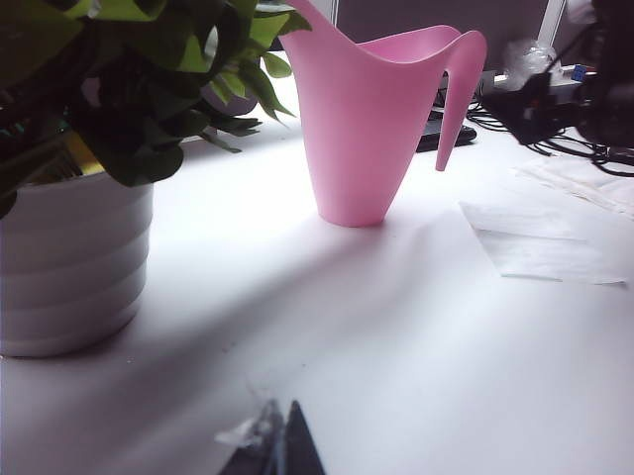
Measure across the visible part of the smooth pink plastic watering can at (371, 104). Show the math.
True size ~ 22.5 cm
Opposite edges: (350, 226), (384, 37)
Size in pixels = sqrt((384 - 350)**2 + (226 - 37)**2) = 192 px
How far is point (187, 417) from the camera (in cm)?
27.3
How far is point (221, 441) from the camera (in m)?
0.259
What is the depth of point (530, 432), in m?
0.283
